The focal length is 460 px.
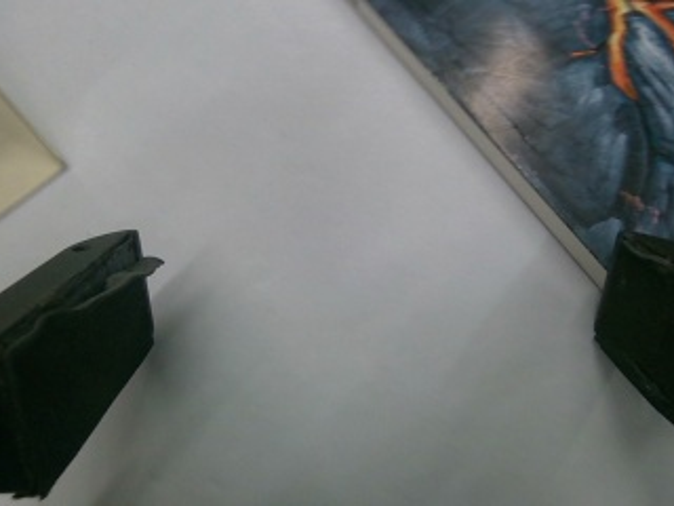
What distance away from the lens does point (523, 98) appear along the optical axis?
11.7 cm

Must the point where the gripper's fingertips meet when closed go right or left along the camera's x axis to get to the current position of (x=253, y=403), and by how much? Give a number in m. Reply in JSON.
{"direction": "left", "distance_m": 0.029}

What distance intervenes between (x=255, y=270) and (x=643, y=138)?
100 mm

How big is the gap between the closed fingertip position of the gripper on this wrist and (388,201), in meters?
0.019

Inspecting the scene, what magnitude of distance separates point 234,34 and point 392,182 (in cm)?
6.4

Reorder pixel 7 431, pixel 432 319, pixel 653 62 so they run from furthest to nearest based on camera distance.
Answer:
pixel 653 62 → pixel 432 319 → pixel 7 431

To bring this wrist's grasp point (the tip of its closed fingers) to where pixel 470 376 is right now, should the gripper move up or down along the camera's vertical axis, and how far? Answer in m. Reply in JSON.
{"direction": "down", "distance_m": 0.019}

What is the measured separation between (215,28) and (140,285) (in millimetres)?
86

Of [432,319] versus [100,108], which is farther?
[100,108]

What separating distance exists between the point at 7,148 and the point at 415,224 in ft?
0.345

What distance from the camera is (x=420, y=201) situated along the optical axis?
0.108m

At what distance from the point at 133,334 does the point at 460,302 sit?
0.213 feet

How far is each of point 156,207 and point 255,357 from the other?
0.044 m

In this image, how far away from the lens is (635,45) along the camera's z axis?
0.397 feet

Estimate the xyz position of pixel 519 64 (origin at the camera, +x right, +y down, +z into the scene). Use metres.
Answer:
(0.049, -0.051, 0.121)

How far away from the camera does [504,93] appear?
4.63 inches

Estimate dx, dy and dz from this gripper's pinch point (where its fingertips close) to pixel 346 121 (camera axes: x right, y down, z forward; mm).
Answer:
(-10, -40, 4)

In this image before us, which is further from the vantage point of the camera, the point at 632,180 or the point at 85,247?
the point at 632,180

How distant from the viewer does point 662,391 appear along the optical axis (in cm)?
7.1

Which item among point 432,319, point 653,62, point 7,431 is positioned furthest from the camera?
point 653,62

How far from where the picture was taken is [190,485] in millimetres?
88

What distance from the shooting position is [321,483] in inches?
3.45

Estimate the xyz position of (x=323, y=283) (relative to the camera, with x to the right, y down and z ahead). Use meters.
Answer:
(-0.003, 0.007, 0.102)

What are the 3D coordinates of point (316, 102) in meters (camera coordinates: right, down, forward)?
(-0.005, -0.039, 0.119)

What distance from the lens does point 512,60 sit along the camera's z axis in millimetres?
121

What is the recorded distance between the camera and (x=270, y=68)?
0.405 feet
